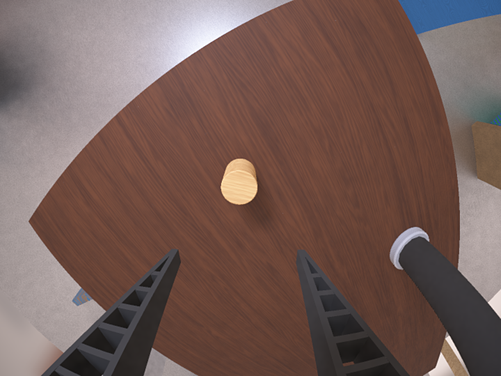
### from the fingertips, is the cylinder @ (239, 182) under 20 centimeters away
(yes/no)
Yes.

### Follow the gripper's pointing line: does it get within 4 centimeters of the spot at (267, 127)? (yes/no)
No.

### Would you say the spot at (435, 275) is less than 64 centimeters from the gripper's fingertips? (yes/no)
Yes.

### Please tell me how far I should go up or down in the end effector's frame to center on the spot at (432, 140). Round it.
6 centimeters up.

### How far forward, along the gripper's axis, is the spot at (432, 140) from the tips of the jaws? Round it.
20 centimeters.

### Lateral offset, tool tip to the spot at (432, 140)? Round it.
32 centimeters to the right.

